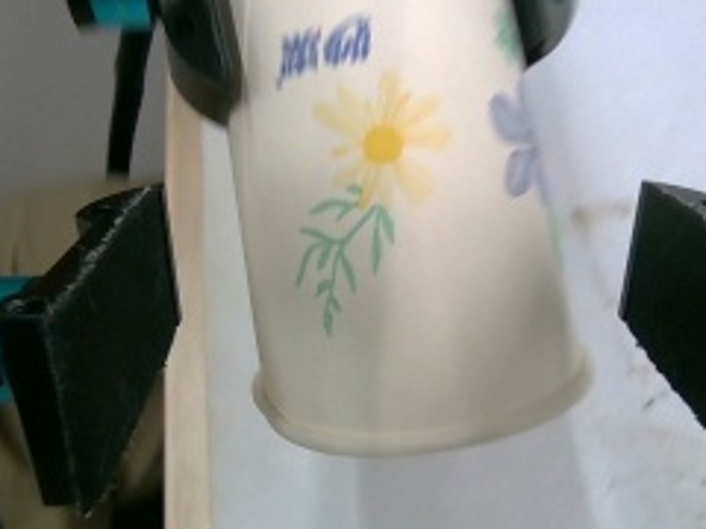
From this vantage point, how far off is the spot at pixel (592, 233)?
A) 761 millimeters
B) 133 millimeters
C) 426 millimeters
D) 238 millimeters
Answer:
D
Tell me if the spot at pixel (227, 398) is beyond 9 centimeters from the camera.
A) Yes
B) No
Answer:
A
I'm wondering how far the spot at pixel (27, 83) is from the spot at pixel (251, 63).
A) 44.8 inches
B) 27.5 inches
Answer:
A
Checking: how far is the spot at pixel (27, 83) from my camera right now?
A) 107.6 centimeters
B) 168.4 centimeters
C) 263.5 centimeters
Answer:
A
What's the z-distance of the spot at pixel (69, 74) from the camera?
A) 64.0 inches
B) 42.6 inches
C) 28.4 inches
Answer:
B
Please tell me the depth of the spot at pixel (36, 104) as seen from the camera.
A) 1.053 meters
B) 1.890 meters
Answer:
A
